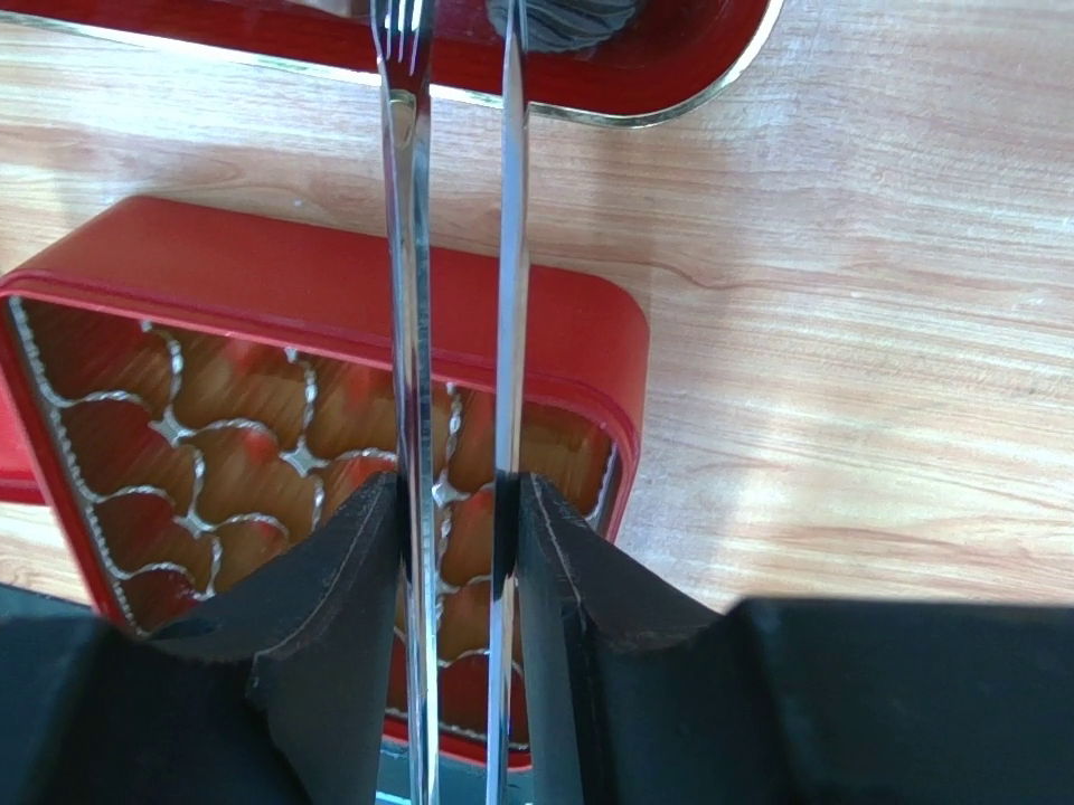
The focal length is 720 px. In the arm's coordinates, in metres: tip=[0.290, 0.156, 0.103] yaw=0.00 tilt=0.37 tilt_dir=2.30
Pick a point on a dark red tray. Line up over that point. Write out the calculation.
Dark red tray: pixel (631, 82)
Going straight down, the gripper lands at: (527, 296)
Error right in the picture ≈ 0.025 m
Error up in the picture ≈ 0.064 m
Picture right, in the arm's axes = (cos(yaw), sin(yaw)) = (cos(0.00), sin(0.00)) = (1.000, 0.000)
Picture up, in the arm's axes = (-sin(yaw), cos(yaw)) = (0.000, 1.000)
Move = error right × picture right + error up × picture up = 0.025 × (1.000, 0.000) + 0.064 × (0.000, 1.000) = (0.025, 0.064) m
Goal = tip + move = (0.290, 0.156) + (0.025, 0.064) = (0.315, 0.220) m
Length of the move = √(0.025² + 0.064²) = 0.069 m
Lined up before the move (within 0.02 m)? 0.069 ≥ 0.02, so no
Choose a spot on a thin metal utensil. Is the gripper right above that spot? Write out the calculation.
Thin metal utensil: pixel (512, 91)
Going straight down, the gripper lands at: (527, 296)
Error right in the picture ≈ 0.000 m
Error up in the picture ≈ 0.064 m
Picture right, in the arm's axes = (cos(yaw), sin(yaw)) = (cos(0.00), sin(0.00)) = (1.000, 0.000)
Picture up, in the arm's axes = (-sin(yaw), cos(yaw)) = (0.000, 1.000)
Move = error right × picture right + error up × picture up = 0.000 × (1.000, 0.000) + 0.064 × (0.000, 1.000) = (0.000, 0.064) m
Goal = tip + move = (0.290, 0.156) + (0.000, 0.064) = (0.290, 0.220) m
Length of the move = √(0.000² + 0.064²) = 0.064 m
Lined up (within 0.02 m)? 0.064 ≥ 0.02, so no
